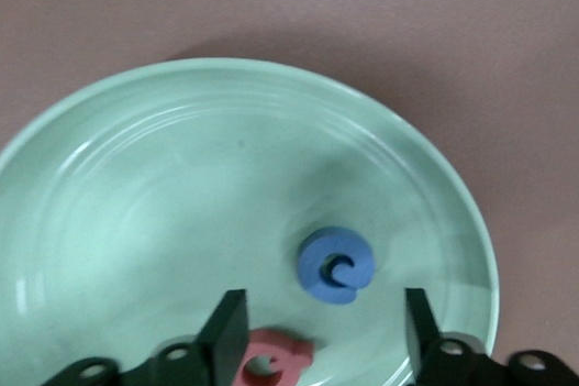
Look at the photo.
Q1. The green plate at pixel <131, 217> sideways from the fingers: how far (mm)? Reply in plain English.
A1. Seen from the wrist camera, the green plate at pixel <131, 217> is offset from the fingertips by 77 millimetres to the left.

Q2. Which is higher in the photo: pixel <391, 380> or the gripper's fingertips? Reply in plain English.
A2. In the photo, the gripper's fingertips appear higher than pixel <391, 380>.

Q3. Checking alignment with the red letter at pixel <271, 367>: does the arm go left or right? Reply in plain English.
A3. To line up with the red letter at pixel <271, 367>, the gripper must shift left.

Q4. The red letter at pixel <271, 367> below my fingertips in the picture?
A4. Yes.

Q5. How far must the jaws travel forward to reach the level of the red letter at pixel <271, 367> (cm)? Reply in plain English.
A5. The remaining forward travel before the fingers are even with the red letter at pixel <271, 367> is 1.7 centimetres.

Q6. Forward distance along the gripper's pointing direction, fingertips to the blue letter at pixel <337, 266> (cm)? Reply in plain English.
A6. For the fingertips to be even with the blue letter at pixel <337, 266>, the arm must advance 1.0 centimetres.

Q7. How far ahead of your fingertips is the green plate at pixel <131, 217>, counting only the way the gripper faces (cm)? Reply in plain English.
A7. In the pointing direction, the distance still to close between the jaws and the green plate at pixel <131, 217> is 0.9 centimetres.

